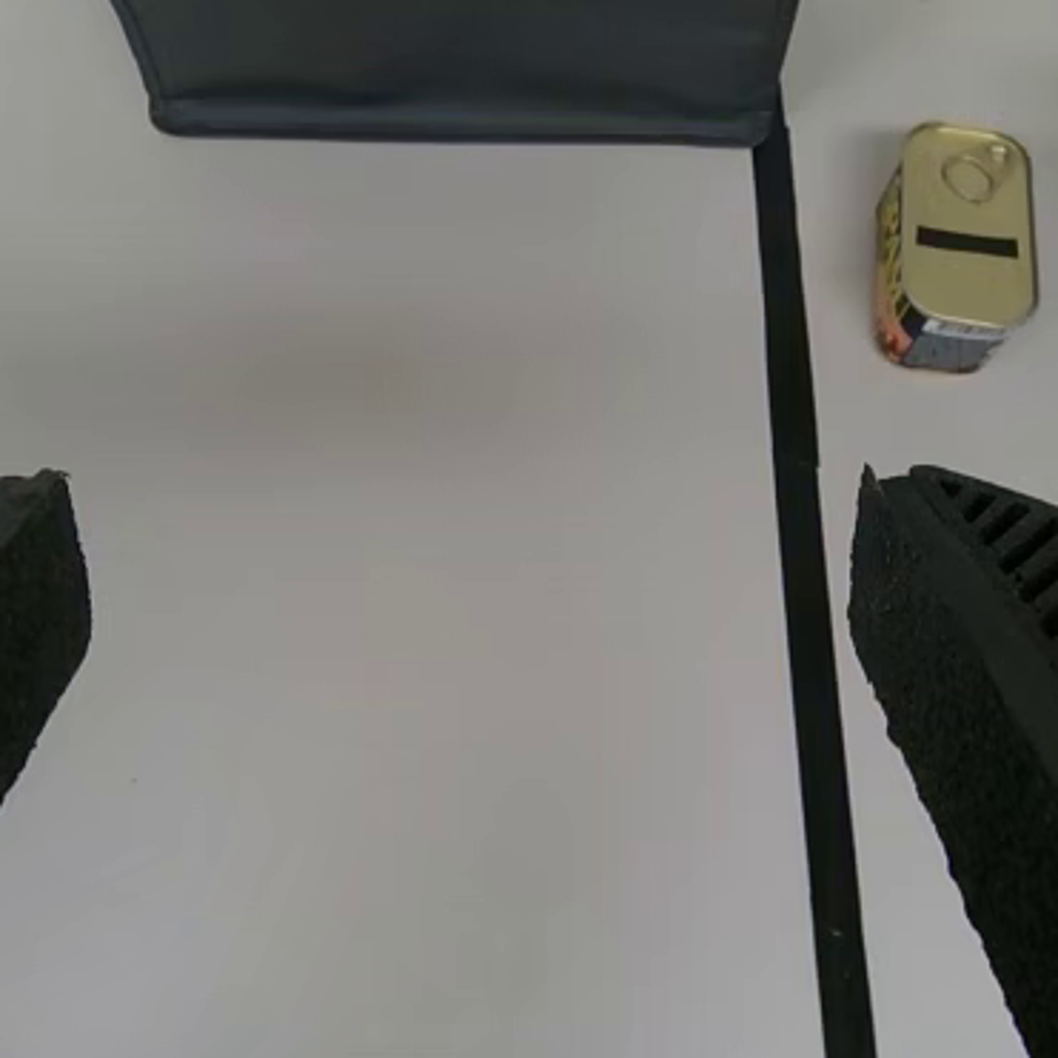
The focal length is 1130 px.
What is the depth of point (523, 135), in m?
0.532
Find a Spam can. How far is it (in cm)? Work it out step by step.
Location: (956, 215)
Edges: (956, 126), (956, 372)
Apparent size = 372 - 126 = 246 px
Actual size ~ 10.9 cm
Depth = focal length * actual size / apparent size = 1130 * 10.9 / 246 = 50.1 cm
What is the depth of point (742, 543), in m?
0.455
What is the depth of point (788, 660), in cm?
43.6
